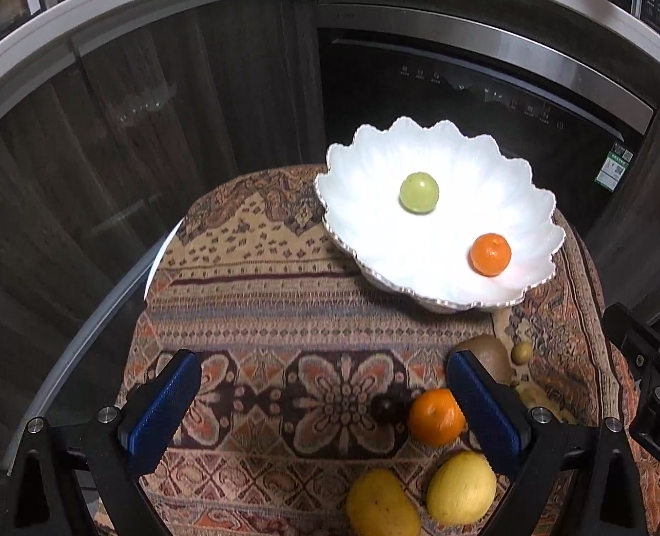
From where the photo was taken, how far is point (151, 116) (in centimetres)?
31.4

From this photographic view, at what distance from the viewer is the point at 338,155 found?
0.341 m

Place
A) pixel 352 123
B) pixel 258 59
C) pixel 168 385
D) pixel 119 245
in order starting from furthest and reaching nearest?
pixel 352 123 → pixel 258 59 → pixel 119 245 → pixel 168 385

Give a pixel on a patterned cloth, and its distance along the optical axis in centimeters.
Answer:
(254, 286), 31.3 centimeters

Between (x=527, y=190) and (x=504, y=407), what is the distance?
1.135ft

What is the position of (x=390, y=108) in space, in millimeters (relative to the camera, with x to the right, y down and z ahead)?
(114, -297, 494)

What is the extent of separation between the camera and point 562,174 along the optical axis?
1.249 ft

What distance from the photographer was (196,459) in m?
0.207

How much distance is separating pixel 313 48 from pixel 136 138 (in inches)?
14.52

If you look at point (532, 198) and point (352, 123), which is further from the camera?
point (352, 123)

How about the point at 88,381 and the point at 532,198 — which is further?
the point at 88,381

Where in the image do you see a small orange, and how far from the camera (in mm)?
[490,255], 280 mm

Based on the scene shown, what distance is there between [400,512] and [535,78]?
1.788 feet

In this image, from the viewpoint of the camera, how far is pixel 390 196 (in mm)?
366

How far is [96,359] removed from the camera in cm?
37.3

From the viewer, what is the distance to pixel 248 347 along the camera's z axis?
27.4cm

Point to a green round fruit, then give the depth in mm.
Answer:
(418, 193), 331 mm

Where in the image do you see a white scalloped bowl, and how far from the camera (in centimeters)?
[367, 233], 33.0 centimeters

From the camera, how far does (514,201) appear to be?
327 mm

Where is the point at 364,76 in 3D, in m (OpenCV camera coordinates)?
(0.065, -0.350, 0.467)

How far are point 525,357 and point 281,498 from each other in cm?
25.4
